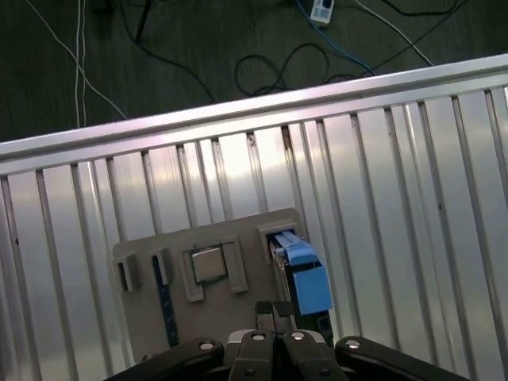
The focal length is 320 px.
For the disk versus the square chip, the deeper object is the square chip.
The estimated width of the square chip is 3 cm.
